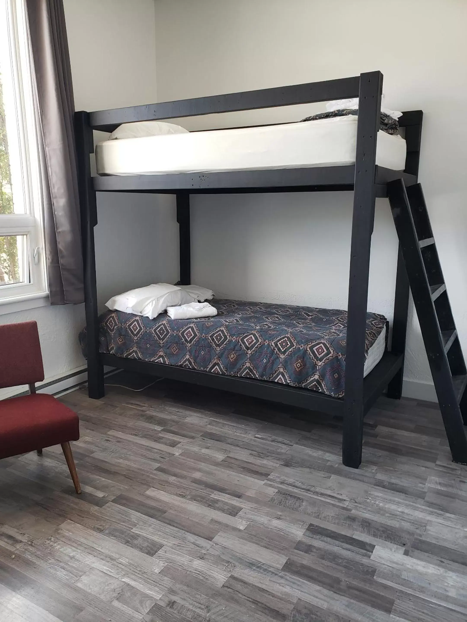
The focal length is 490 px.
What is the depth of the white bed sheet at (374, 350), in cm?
262.5
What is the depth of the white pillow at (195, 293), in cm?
341.0
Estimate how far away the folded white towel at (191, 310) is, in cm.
291.0
